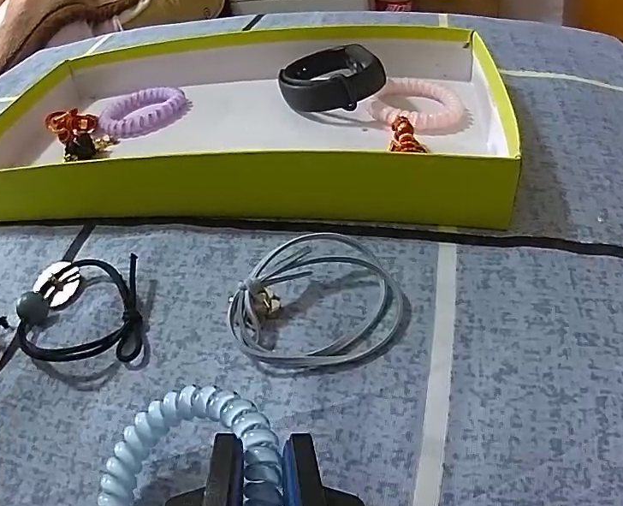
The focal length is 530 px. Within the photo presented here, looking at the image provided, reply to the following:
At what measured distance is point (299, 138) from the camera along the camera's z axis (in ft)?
0.845

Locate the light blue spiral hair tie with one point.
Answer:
(175, 429)

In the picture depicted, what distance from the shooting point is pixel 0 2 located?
112.5 cm

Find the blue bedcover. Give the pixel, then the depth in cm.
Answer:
[603, 429], 13.1 cm

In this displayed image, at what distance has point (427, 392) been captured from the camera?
14.9 cm

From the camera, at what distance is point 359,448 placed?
0.137 m

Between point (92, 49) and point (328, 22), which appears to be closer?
point (328, 22)

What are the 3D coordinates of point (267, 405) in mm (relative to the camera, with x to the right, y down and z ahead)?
(-13, 44, 149)

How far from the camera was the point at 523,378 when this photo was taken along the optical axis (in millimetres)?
148

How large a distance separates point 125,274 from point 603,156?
228 mm

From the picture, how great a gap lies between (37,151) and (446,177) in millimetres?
244

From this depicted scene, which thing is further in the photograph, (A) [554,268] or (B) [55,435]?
(A) [554,268]

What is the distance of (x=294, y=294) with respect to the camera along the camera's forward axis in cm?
18.1

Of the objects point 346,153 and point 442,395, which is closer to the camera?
point 442,395

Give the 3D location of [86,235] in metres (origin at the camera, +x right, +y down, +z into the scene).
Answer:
(-0.099, -0.010, 0.221)

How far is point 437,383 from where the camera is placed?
0.151 meters

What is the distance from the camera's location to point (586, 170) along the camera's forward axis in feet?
0.733

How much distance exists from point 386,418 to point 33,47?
824 mm

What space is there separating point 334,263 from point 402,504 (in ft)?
0.301
